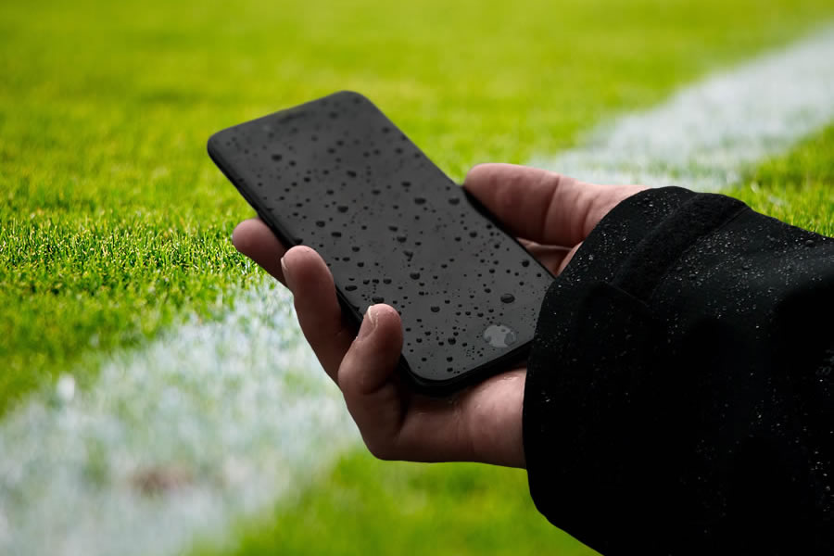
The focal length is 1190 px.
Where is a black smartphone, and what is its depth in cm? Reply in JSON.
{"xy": [392, 235], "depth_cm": 41.1}
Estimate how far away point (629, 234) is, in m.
0.370
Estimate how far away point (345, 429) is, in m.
0.377
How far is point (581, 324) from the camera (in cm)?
34.7
